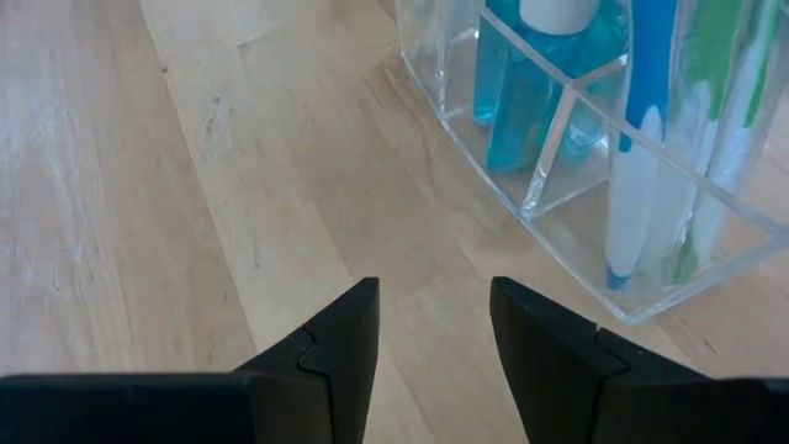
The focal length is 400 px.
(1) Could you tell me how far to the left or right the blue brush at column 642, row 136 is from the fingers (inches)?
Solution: 2.2 in to the right
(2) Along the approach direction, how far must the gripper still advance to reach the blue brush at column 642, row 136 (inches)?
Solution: 0.5 in
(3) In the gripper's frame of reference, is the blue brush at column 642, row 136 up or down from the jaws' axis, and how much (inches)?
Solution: 1.6 in up
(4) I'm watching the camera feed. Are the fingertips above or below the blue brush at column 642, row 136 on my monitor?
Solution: below
